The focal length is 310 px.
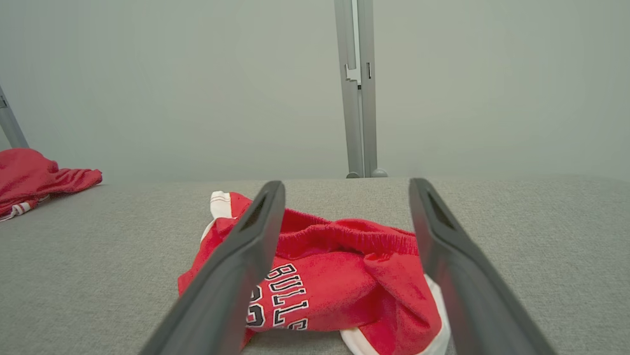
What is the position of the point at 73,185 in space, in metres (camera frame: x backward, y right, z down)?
(-0.562, -0.419, 0.013)

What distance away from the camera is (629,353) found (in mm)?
198

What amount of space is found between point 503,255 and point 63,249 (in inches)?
19.53

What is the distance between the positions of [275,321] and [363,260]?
77 mm

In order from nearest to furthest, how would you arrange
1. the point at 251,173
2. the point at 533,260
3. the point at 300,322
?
the point at 300,322
the point at 533,260
the point at 251,173

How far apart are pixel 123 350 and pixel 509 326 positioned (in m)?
0.293

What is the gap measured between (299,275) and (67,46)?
0.908 m

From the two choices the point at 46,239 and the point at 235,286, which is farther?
the point at 46,239

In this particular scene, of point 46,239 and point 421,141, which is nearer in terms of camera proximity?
point 46,239

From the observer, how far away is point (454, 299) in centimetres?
7.1

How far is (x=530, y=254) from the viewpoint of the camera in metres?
0.291

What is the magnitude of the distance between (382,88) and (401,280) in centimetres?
56.2

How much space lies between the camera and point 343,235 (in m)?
0.262

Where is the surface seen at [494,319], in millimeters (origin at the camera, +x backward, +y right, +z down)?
(-60, 35, 28)

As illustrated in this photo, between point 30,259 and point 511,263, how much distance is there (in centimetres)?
53.0

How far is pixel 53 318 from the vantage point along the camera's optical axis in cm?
29.5

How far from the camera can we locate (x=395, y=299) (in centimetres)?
21.5

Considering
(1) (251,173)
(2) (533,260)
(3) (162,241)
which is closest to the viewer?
(2) (533,260)

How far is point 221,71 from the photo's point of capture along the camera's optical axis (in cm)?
74.2

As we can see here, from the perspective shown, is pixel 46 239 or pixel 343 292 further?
pixel 46 239

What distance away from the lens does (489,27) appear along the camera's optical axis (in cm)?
59.2

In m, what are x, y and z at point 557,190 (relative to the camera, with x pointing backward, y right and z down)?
(-0.394, 0.323, 0.018)

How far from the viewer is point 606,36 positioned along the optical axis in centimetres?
55.1
